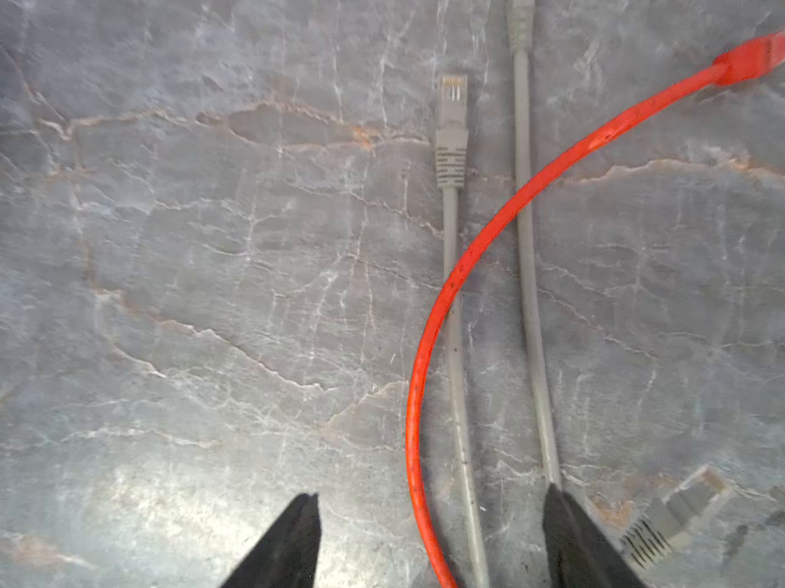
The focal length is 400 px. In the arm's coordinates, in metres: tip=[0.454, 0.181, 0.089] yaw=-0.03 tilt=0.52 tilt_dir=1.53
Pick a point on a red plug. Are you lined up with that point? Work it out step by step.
Red plug: at (760, 55)
Going straight down, the gripper lands at: (425, 425)
Offset right in the picture ≈ 0.131 m
Offset up in the picture ≈ 0.138 m
Picture right, in the arm's axes = (cos(yaw), sin(yaw)) = (cos(-0.03), sin(-0.03)) = (1.000, -0.030)
Picture up, in the arm's axes = (-sin(yaw), cos(yaw)) = (0.030, 1.000)
Move = offset right · picture right + offset up · picture up = 0.131 · (1.000, -0.030) + 0.138 · (0.030, 1.000) = (0.135, 0.134) m
New position = tip + move = (0.454, 0.181) + (0.135, 0.134) = (0.589, 0.315) m
Distance to move = √(0.135² + 0.134²) = 0.190 m
Lined up (within 0.02 m)? 0.190 ≥ 0.02, so no
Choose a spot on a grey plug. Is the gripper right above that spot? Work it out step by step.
Grey plug: at (452, 128)
Going straight down, the gripper lands at: (425, 425)
Offset right in the picture ≈ 0.011 m
Offset up in the picture ≈ 0.112 m
Picture right, in the arm's axes = (cos(yaw), sin(yaw)) = (cos(-0.03), sin(-0.03)) = (1.000, -0.030)
Picture up, in the arm's axes = (-sin(yaw), cos(yaw)) = (0.030, 1.000)
Move = offset right · picture right + offset up · picture up = 0.011 · (1.000, -0.030) + 0.112 · (0.030, 1.000) = (0.014, 0.112) m
New position = tip + move = (0.454, 0.181) + (0.014, 0.112) = (0.468, 0.293) m
Distance to move = √(0.014² + 0.112²) = 0.113 m
Lined up (within 0.02 m)? 0.113 ≥ 0.02, so no
